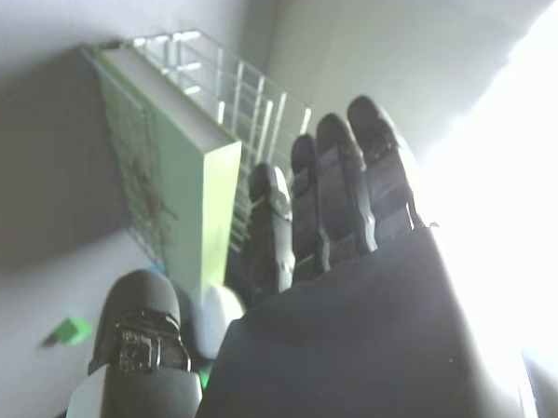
Checking: how far is pixel (254,45) from my camera right now? I need it in inches.
=> About 15.6in.
Checking: how far is pixel (428,129) from my camera right now? I need it in inches.
=> About 14.8in.
Checking: how far is pixel (88,50) from my camera right now? I need it in inches.
=> About 9.8in.
Checking: how far is pixel (102,24) from my camera right now? I need it in inches.
=> About 9.6in.
Checking: how far is pixel (452,67) from my camera right now? I need it in inches.
=> About 13.1in.
Checking: how far is pixel (464,43) from my camera right now? I need it in inches.
=> About 12.5in.
